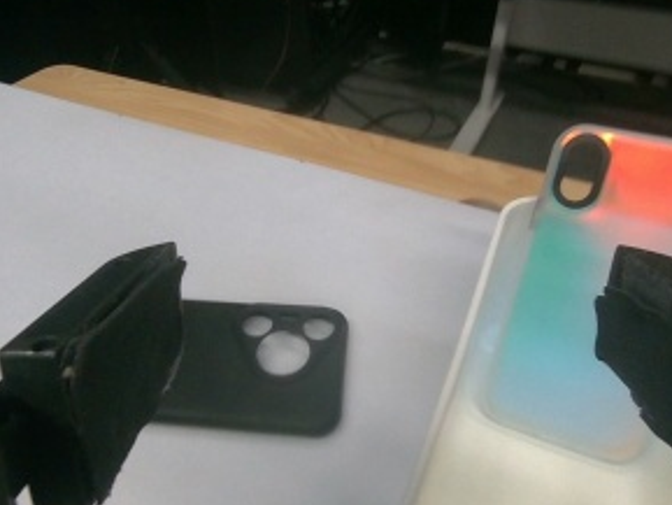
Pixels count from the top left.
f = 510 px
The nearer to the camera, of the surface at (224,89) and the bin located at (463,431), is the bin located at (463,431).
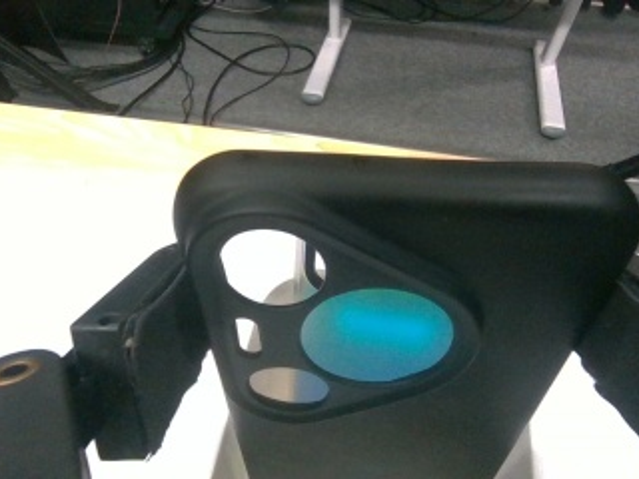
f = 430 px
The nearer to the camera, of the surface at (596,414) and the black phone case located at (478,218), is the black phone case located at (478,218).
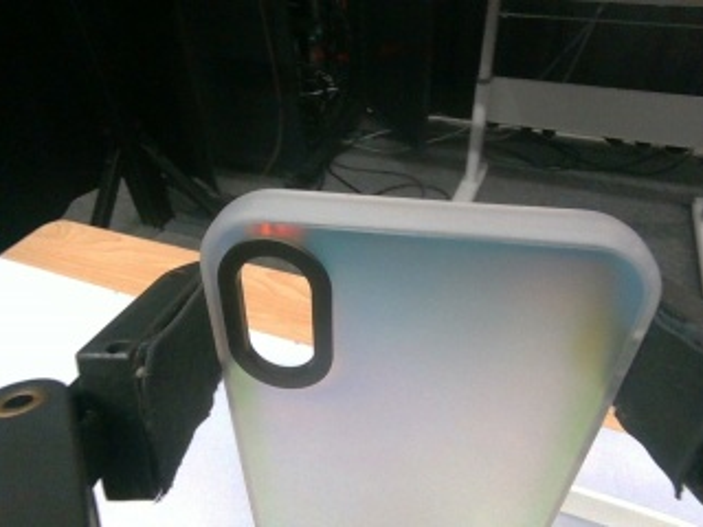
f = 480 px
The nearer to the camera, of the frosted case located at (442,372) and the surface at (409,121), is the frosted case located at (442,372).
